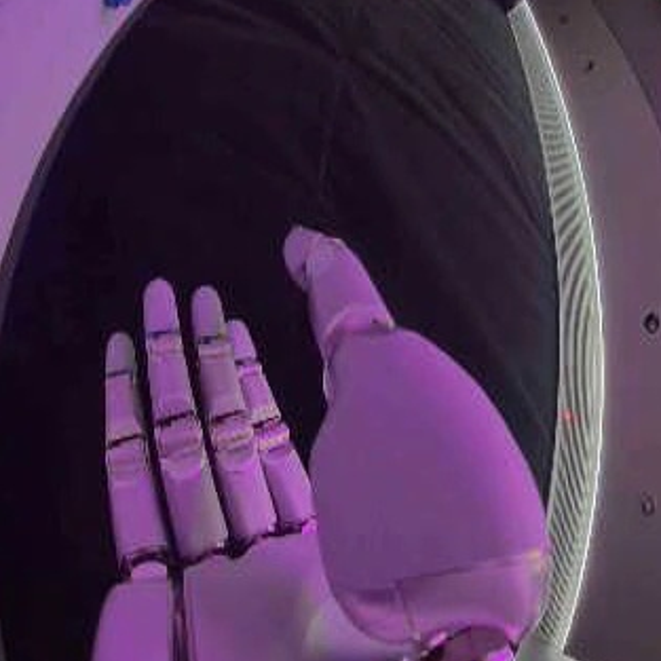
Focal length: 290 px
Query: Estimate how far from the lens the spot at pixel 531,298 is.
Result: about 100.4 cm
Query: Estimate how far from the lens the spot at pixel 395,155 is.
Result: about 74.3 cm
Query: Estimate how far from the lens the spot at pixel 262,127 is.
Result: about 59.2 cm
